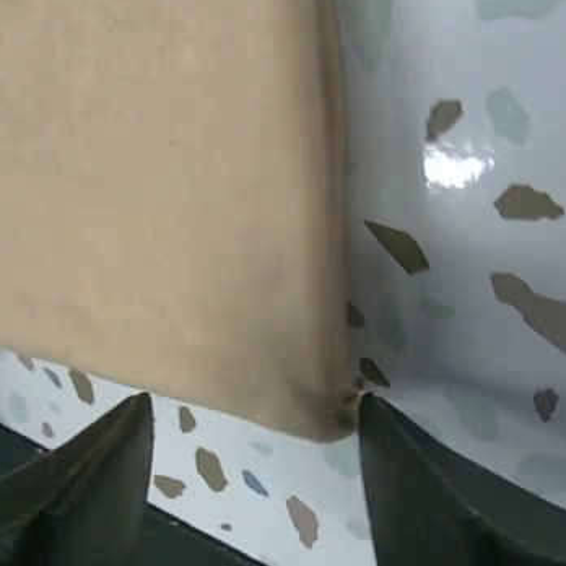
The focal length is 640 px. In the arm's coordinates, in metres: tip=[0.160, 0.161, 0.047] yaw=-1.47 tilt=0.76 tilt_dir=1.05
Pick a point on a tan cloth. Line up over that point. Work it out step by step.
Tan cloth: pixel (96, 111)
Where the gripper would land: (303, 370)
Error right in the image: about -0.076 m
Error up in the image: about 0.056 m
Image right, in the arm's axes = (cos(yaw), sin(yaw)) = (cos(-1.47), sin(-1.47)) = (0.101, -0.995)
Image up, in the arm's axes = (-sin(yaw), cos(yaw)) = (0.995, 0.101)
Move = error right * image right + error up * image up = -0.076 * (0.101, -0.995) + 0.056 * (0.995, 0.101) = (0.048, 0.081) m
Goal = tip + move = (0.160, 0.161) + (0.048, 0.081) = (0.208, 0.242) m
Length of the move = sqrt(0.048^2 + 0.081^2) = 0.094 m
Lined up before moving (within 0.02 m)? 0.094 >= 0.02, so no
